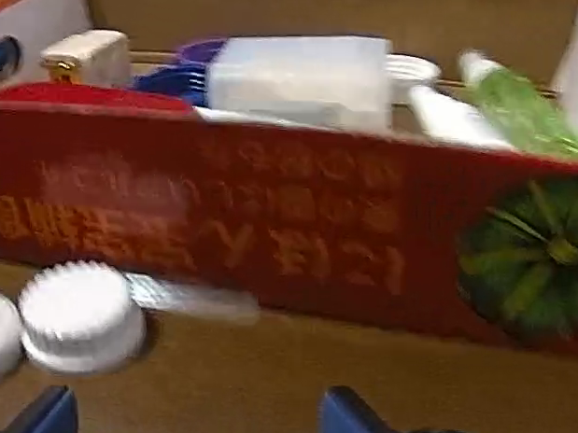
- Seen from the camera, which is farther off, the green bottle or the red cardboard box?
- the green bottle
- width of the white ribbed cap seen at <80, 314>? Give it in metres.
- ~0.04 metres
